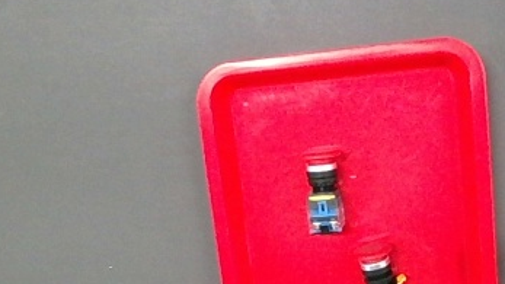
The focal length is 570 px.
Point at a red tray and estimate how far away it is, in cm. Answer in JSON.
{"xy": [402, 107], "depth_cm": 53.1}
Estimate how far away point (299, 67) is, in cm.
52.1
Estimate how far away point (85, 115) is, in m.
0.569
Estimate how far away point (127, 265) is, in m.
0.592
